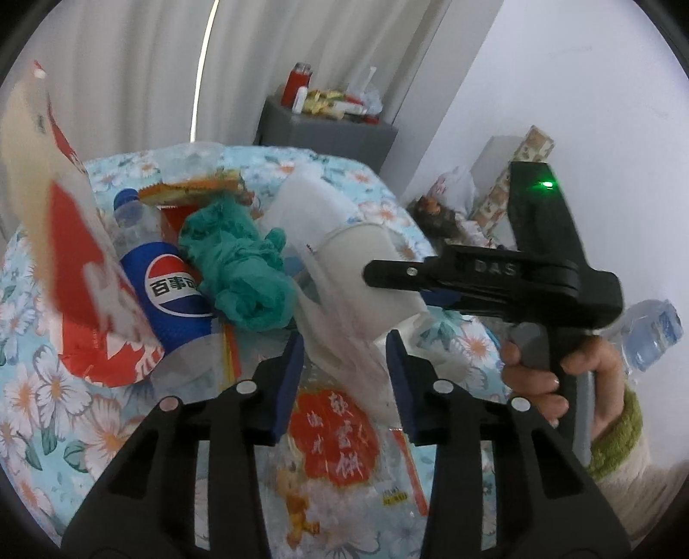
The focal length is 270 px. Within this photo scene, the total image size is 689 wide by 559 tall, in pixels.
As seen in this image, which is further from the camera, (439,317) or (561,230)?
(439,317)

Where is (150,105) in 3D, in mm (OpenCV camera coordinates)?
(-687, -596, 594)

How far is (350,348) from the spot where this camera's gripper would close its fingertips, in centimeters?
3.2

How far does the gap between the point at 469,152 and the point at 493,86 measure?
0.467m

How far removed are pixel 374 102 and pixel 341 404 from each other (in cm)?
136.9

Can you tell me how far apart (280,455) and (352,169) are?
45.3 centimetres

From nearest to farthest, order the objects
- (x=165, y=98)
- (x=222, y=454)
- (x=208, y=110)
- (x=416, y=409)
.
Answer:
1. (x=222, y=454)
2. (x=416, y=409)
3. (x=165, y=98)
4. (x=208, y=110)

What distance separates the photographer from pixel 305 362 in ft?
0.505

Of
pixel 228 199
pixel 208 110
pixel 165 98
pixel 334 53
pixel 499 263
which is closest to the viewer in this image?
pixel 499 263

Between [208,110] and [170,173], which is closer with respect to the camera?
[170,173]

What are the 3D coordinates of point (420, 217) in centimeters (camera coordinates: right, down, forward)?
(37.9, -29.1, 129.6)

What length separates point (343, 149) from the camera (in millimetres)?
1013

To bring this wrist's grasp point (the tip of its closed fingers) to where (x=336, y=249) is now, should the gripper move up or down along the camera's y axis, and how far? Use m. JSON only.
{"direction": "up", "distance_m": 0.053}

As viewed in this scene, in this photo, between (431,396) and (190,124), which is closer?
(431,396)

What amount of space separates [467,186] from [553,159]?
0.590m

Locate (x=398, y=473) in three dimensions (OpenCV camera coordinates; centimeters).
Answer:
(3.4, 12.9, 13.3)

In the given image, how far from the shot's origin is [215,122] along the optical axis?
0.813 meters

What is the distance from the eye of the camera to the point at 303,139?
855 mm

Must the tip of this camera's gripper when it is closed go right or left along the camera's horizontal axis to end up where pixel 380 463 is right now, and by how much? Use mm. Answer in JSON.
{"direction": "right", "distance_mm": 22}

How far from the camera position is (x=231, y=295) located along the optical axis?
13.1 centimetres

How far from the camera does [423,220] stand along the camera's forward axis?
128.3 centimetres

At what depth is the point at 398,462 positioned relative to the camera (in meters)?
0.142

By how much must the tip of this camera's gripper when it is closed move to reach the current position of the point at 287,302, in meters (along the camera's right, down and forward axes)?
(-0.030, -0.020, 0.005)

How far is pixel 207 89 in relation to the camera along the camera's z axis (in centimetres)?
68.4

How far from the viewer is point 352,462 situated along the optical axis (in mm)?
111

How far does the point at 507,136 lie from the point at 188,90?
1.708 m

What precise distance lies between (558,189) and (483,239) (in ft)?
4.416
